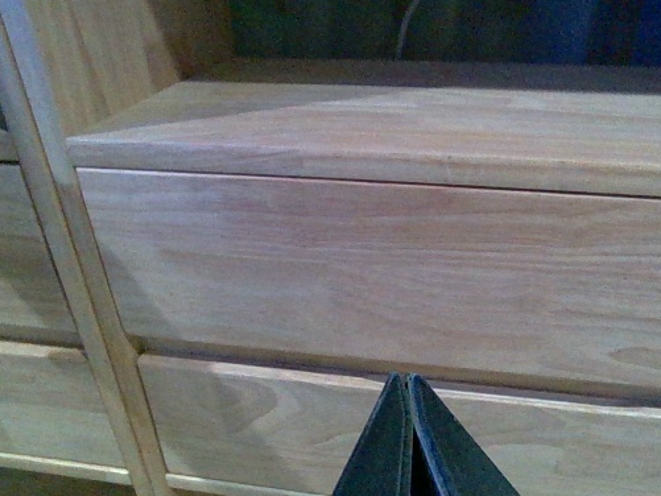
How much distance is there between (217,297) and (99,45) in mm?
187

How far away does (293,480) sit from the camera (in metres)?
0.459

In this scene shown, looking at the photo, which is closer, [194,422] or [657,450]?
[657,450]

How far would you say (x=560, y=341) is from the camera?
1.092 ft

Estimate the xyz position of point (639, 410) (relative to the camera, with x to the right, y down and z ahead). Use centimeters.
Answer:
(21.8, 11.5, 35.2)

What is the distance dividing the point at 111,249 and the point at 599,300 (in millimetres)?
324

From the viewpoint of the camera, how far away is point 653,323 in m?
0.313

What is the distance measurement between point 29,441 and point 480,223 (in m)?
0.477

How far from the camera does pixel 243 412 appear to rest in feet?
1.412

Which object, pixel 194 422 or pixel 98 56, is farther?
pixel 194 422

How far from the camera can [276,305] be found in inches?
14.38

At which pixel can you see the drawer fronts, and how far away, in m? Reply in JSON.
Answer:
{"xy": [465, 271], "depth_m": 0.321}

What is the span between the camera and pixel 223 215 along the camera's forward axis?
338mm

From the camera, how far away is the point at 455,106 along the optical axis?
386mm

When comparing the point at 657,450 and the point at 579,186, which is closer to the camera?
the point at 579,186

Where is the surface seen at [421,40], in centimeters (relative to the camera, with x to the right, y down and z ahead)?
(10.6, -24.0, 61.2)

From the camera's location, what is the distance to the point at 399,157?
29.8 cm

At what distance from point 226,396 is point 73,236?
16.7 centimetres
